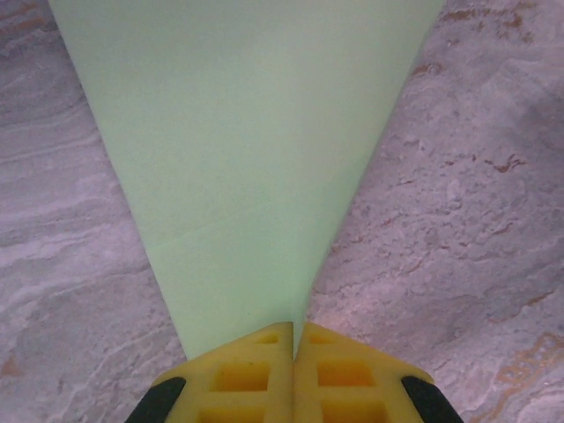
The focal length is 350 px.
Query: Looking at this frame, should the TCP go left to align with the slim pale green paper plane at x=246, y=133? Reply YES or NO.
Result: YES.
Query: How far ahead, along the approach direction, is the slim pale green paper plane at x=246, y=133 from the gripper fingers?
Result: About 23 millimetres.
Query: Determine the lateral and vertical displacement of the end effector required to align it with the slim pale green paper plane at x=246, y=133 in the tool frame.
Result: Left 12 millimetres and up 51 millimetres.
